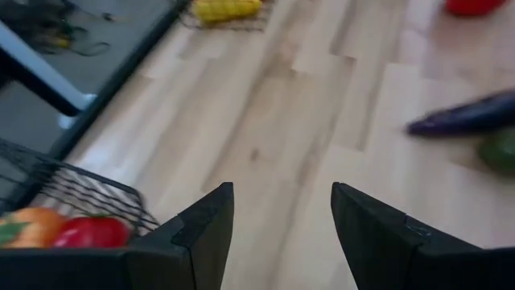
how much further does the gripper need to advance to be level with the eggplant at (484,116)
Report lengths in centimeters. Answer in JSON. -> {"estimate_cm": 18}
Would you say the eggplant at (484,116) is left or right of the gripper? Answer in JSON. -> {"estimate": "right"}
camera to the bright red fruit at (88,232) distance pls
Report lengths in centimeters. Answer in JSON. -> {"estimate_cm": 25}
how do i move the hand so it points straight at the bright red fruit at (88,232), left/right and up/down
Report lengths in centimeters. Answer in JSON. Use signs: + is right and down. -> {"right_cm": -18, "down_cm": 11}
